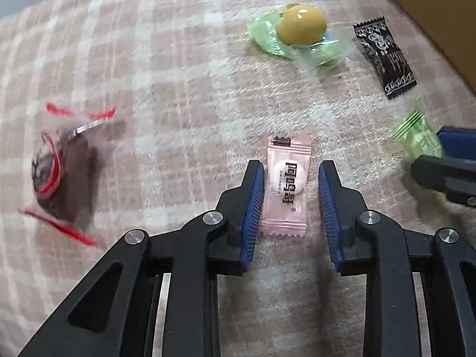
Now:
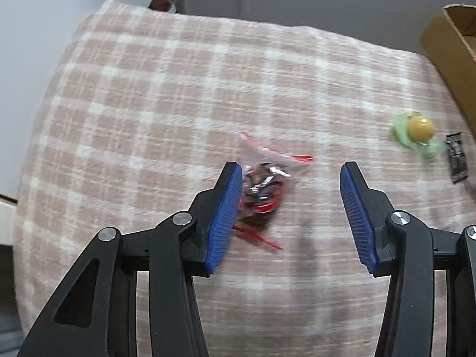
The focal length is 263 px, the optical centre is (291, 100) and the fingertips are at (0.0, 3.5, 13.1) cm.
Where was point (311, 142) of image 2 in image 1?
[127, 91]
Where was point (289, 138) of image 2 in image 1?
[103, 94]
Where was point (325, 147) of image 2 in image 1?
[146, 91]
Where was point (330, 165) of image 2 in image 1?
[153, 115]
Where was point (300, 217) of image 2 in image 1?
[121, 197]
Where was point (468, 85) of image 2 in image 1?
out of view
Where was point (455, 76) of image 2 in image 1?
out of view
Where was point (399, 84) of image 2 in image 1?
out of view
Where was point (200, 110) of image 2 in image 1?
[29, 95]
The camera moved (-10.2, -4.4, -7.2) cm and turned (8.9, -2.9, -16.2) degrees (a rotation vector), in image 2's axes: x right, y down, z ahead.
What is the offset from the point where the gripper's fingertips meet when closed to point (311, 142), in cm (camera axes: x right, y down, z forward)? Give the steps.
Match in image 1: (127, 91)
Lens distortion: too large to triangulate
Depth ≈ 20.9 cm
Right of the camera = (x - centre x) · depth / focal length = (311 - 291) · 20.9 / 263 = 1.6 cm
Down from the camera = (y - centre y) · depth / focal length = (142 - 100) · 20.9 / 263 = 3.3 cm
Offset = (right, down, depth) - fingertips = (1.6, 3.3, 20.9) - (0.0, 3.5, 13.1) = (1.6, -0.2, 7.8) cm
Would the fingertips close on that exact spot? no
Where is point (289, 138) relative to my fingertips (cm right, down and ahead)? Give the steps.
Match in image 1: (103, 94)
Lens distortion: too large to triangulate
Depth ≈ 20.6 cm
Right of the camera = (x - centre x) · depth / focal length = (289 - 291) · 20.6 / 263 = -0.2 cm
Down from the camera = (y - centre y) · depth / focal length = (138 - 100) · 20.6 / 263 = 3.0 cm
Offset = (right, down, depth) - fingertips = (-0.2, 3.0, 20.6) - (0.0, 3.5, 13.1) = (-0.2, -0.5, 7.5) cm
Would the fingertips close on that exact spot? no
